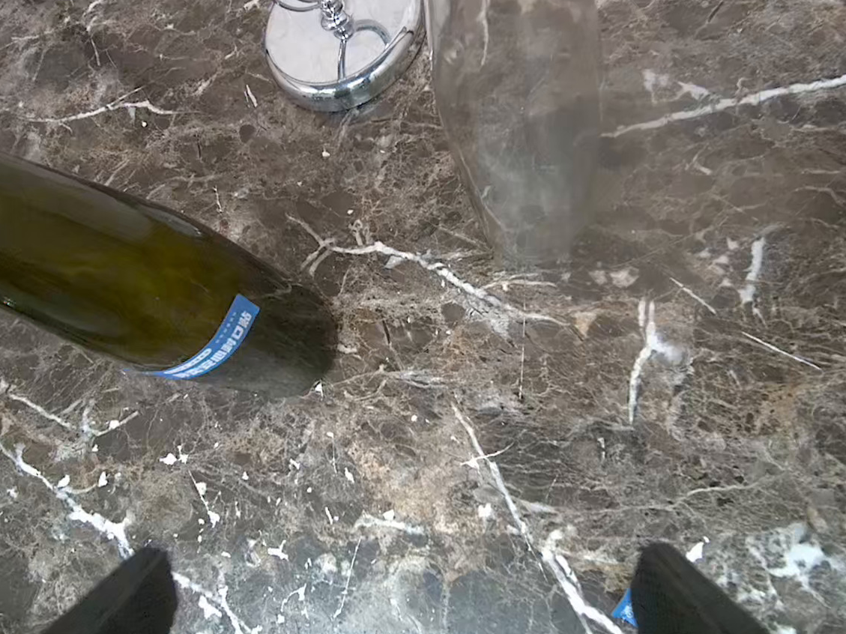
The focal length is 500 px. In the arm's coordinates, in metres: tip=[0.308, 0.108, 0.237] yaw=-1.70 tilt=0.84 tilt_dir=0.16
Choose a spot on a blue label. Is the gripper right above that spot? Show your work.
Blue label: at (243, 312)
Spot straight below the gripper: (520, 503)
Error right in the picture ≈ -0.125 m
Error up in the picture ≈ 0.089 m
Picture right, in the arm's axes = (cos(yaw), sin(yaw)) = (cos(-1.70), sin(-1.70)) = (-0.129, -0.992)
Picture up, in the arm's axes = (-sin(yaw), cos(yaw)) = (0.992, -0.129)
Move = error right × picture right + error up × picture up = -0.125 × (-0.129, -0.992) + 0.089 × (0.992, -0.129) = (0.104, 0.113) m
Target = tip + move = (0.308, 0.108) + (0.104, 0.113) = (0.412, 0.221) m
Length of the move = √(0.104² + 0.113²) = 0.154 m
Lined up (within 0.02 m)? 0.154 ≥ 0.02, so no
